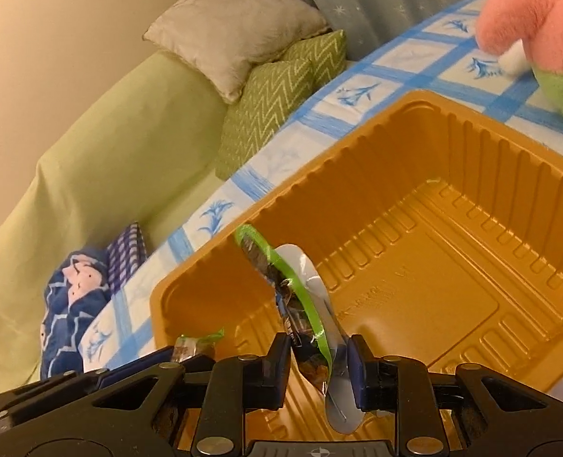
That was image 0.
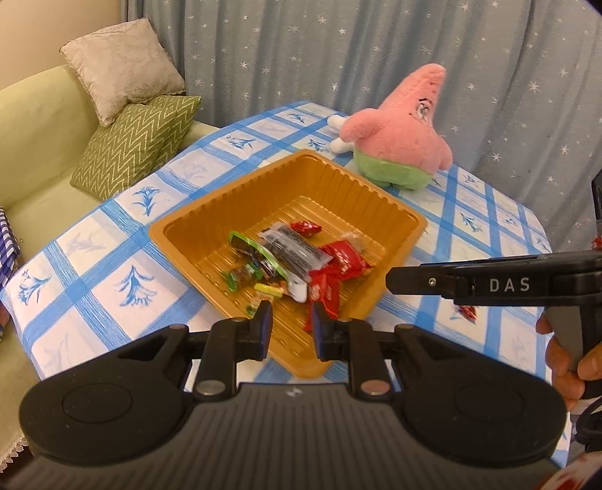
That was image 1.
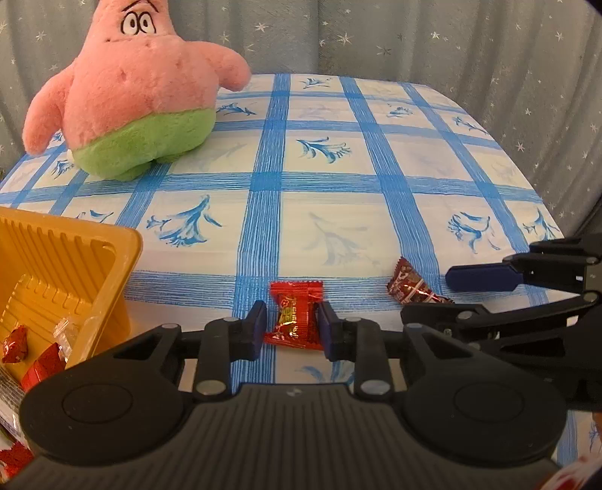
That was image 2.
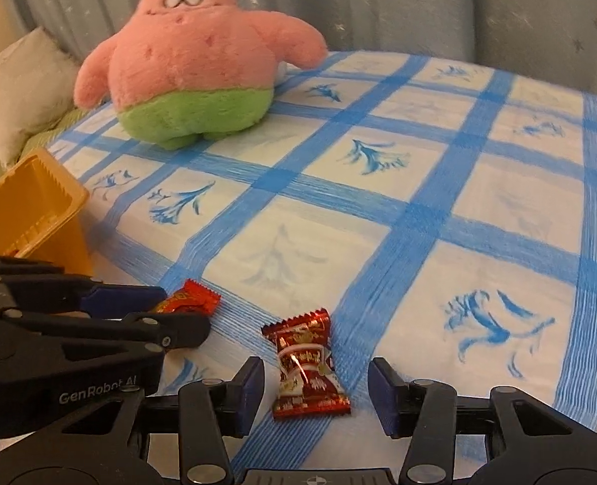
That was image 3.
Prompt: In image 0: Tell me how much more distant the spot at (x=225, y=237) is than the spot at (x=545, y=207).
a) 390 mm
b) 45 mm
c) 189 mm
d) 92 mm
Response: d)

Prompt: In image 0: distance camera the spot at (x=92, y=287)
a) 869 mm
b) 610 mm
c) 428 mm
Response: a)

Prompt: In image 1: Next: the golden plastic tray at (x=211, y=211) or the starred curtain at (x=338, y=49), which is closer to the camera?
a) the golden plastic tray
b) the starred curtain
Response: a)

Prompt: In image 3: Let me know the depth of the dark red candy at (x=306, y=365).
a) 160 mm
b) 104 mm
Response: a)

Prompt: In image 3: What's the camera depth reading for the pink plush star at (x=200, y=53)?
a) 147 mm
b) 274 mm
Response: b)

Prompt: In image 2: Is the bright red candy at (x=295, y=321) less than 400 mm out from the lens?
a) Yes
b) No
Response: a)

